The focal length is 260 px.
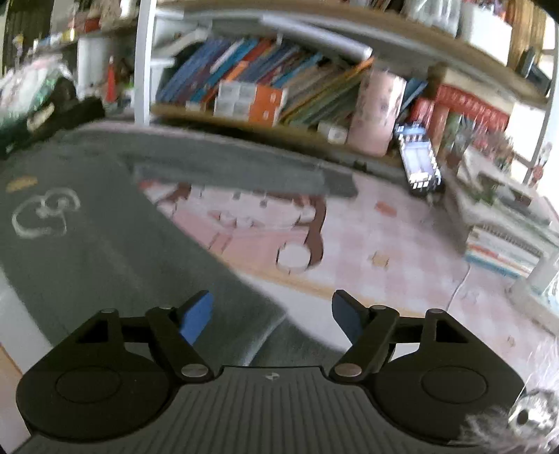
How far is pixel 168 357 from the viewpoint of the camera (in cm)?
5.9

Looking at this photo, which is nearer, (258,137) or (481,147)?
(481,147)

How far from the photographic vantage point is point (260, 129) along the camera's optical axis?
520 mm

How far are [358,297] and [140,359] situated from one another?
0.666ft

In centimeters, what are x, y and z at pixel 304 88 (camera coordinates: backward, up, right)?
(-50.7, 31.5, 7.2)

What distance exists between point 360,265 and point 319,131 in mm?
345

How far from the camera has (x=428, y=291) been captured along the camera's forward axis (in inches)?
9.36

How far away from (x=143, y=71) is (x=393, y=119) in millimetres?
575

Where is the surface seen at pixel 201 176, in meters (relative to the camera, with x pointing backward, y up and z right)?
(-0.358, 0.080, -0.100)

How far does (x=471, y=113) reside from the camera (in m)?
0.40

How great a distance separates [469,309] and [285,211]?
0.25 metres

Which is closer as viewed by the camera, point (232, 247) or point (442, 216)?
point (232, 247)

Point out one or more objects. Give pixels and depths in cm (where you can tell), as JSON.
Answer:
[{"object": "phone", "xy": [417, 165], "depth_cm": 43.4}, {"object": "pink cylinder", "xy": [379, 115], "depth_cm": 41.2}, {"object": "white drawing", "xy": [43, 212]}, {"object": "tabletop", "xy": [384, 238], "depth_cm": 30.7}]

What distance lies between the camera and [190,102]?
0.58 m

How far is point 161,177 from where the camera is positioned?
13.57 inches

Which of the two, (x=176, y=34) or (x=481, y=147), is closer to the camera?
(x=481, y=147)

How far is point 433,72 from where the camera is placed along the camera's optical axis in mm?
434

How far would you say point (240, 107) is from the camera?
510 millimetres
